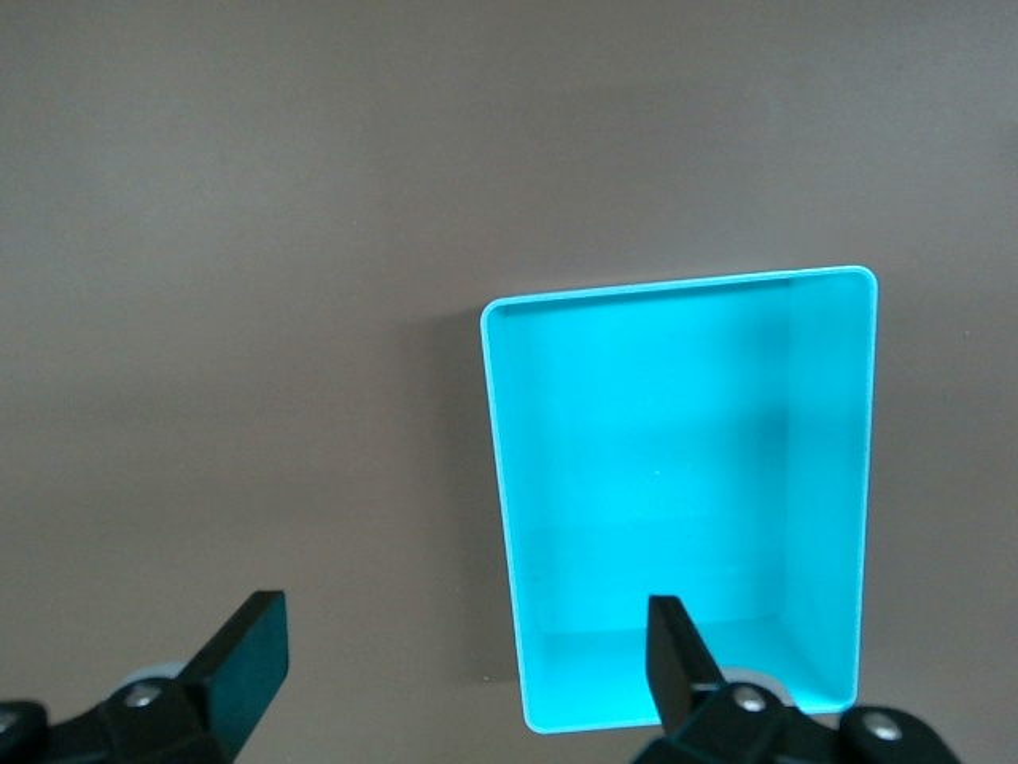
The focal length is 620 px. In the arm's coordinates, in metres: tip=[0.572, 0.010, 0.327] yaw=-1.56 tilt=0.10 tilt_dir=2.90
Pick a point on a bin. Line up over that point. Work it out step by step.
Bin: pixel (684, 495)
Spot straight below the gripper: (503, 387)
Gap right in the picture ≈ 0.147 m
Gap up in the picture ≈ -0.107 m
Picture right, in the arm's axes = (cos(yaw), sin(yaw)) = (cos(-1.56), sin(-1.56)) = (0.011, -1.000)
Picture up, in the arm's axes = (-sin(yaw), cos(yaw)) = (1.000, 0.011)
Move = gap right × picture right + gap up × picture up = 0.147 × (0.011, -1.000) + (-0.107) × (1.000, 0.011) = (-0.105, -0.148) m
Target = tip + move = (0.572, 0.010) + (-0.105, -0.148) = (0.467, -0.138) m
Distance to move = √((-0.105)² + (-0.148)²) = 0.181 m
Lined up before the move (within 0.02 m)? 0.181 ≥ 0.02, so no
